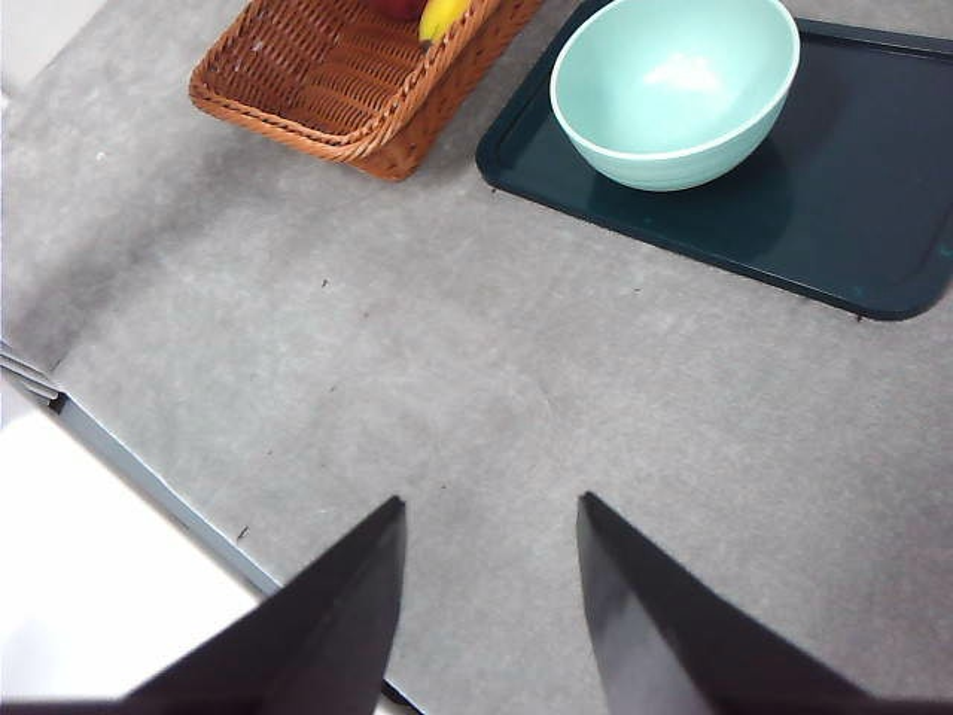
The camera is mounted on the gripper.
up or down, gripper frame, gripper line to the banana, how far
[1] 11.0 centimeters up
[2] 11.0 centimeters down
[1] 11.0 centimeters up
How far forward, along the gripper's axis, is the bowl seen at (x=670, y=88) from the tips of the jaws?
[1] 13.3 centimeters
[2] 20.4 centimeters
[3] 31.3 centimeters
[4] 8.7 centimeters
[3] 31.3 centimeters
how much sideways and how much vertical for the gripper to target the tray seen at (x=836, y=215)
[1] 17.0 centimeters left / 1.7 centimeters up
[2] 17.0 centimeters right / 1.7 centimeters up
[2] 17.0 centimeters right / 1.7 centimeters up
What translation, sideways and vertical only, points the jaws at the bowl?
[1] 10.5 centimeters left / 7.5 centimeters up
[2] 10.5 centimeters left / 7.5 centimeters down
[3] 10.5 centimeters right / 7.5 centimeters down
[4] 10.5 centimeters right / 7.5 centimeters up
[4] 10.5 centimeters right / 7.5 centimeters up
